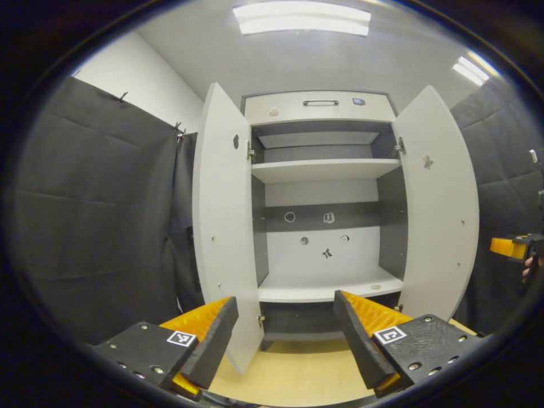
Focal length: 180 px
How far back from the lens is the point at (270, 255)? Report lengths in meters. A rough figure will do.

I'd estimate 0.79m.

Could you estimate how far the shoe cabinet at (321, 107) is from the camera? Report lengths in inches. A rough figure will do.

That's 20in.

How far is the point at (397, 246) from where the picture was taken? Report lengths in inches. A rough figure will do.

Looks like 20in.

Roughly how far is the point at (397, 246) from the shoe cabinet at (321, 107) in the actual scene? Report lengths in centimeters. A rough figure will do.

~59cm

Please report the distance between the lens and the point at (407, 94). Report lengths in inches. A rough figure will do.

About 50in.

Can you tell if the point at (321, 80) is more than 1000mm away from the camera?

Yes

